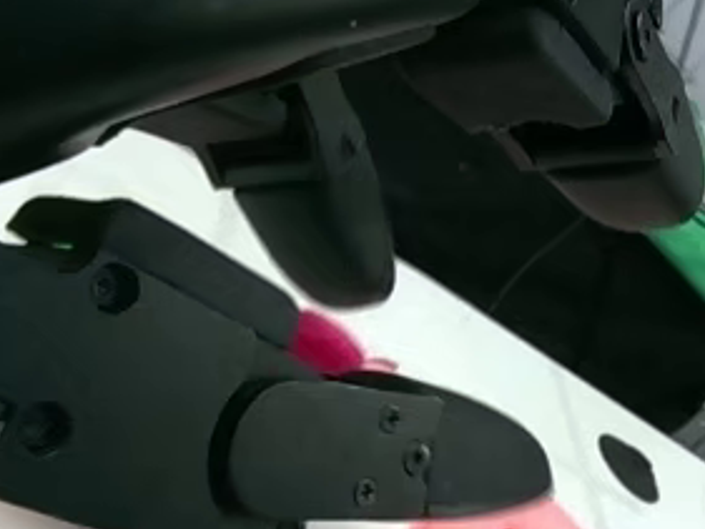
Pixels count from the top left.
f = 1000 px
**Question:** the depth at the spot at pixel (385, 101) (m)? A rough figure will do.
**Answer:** Depth: 0.90 m.

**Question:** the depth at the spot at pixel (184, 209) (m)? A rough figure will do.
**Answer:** Depth: 0.54 m.

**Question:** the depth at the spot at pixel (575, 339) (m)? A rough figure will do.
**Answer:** Depth: 1.00 m.

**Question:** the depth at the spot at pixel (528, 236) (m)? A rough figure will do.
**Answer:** Depth: 0.95 m.

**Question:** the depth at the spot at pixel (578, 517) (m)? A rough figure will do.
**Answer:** Depth: 0.58 m.

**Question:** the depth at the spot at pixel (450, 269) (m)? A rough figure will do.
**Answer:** Depth: 0.96 m.

